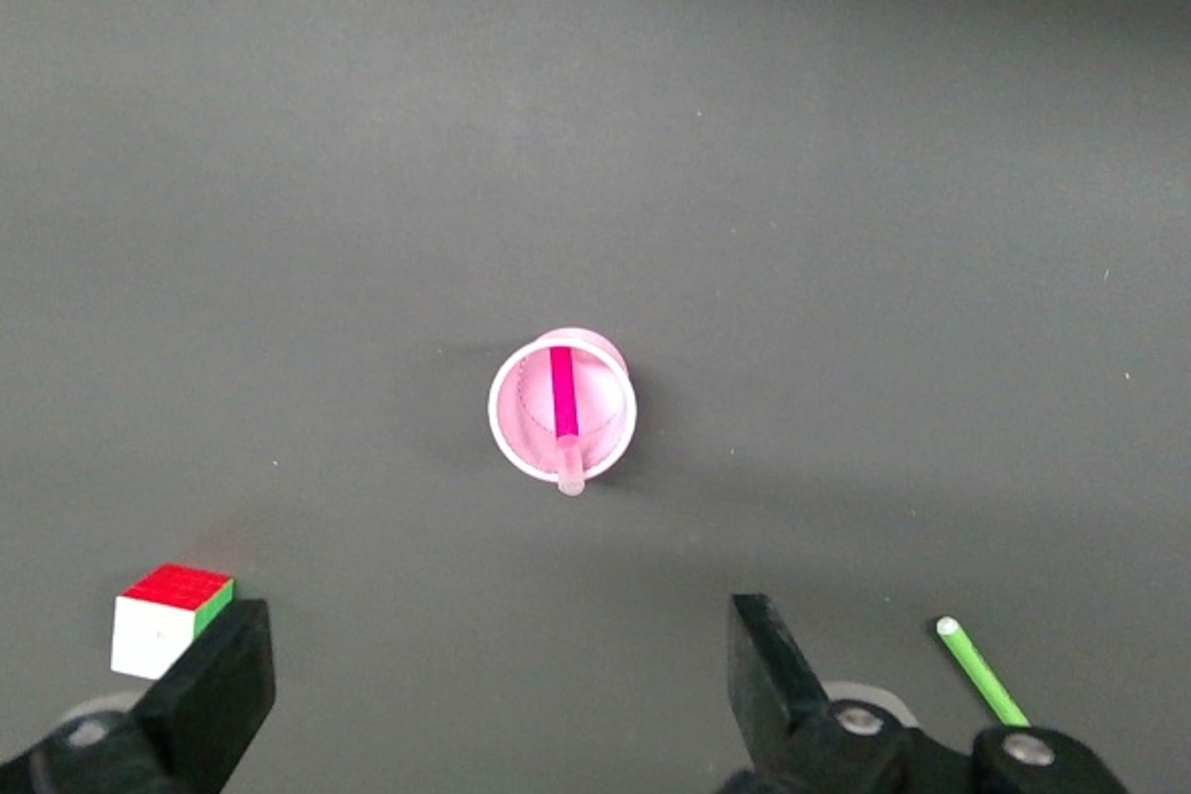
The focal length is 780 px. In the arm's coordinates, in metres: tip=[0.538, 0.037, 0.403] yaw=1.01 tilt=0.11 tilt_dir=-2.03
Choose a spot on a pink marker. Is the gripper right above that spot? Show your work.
Pink marker: pixel (557, 379)
Spot straight below the gripper: (597, 385)
Offset right in the image ≈ -0.024 m
Offset up in the image ≈ 0.010 m
Image right, in the arm's axes = (cos(yaw), sin(yaw)) = (cos(1.01), sin(1.01)) = (0.532, 0.847)
Image up, in the arm's axes = (-sin(yaw), cos(yaw)) = (-0.847, 0.532)
Move = offset right × image right + offset up × image up = -0.024 × (0.532, 0.847) + 0.010 × (-0.847, 0.532) = (-0.021, -0.015) m
Target = tip + move = (0.538, 0.037) + (-0.021, -0.015) = (0.517, 0.022) m
Distance to move = √((-0.021)² + (-0.015)²) = 0.026 m
Lined up (within 0.02 m)? 0.026 ≥ 0.02, so no
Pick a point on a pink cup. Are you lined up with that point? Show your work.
Pink cup: pixel (520, 404)
Spot straight below the gripper: (597, 385)
Offset right in the image ≈ -0.053 m
Offset up in the image ≈ -0.012 m
Image right, in the arm's axes = (cos(yaw), sin(yaw)) = (cos(1.01), sin(1.01)) = (0.532, 0.847)
Image up, in the arm's axes = (-sin(yaw), cos(yaw)) = (-0.847, 0.532)
Move = offset right × image right + offset up × image up = -0.053 × (0.532, 0.847) + (-0.012) × (-0.847, 0.532) = (-0.018, -0.051) m
Target = tip + move = (0.538, 0.037) + (-0.018, -0.051) = (0.520, -0.014) m
Distance to move = √((-0.018)² + (-0.051)²) = 0.054 m
Lined up (within 0.02 m)? 0.054 ≥ 0.02, so no
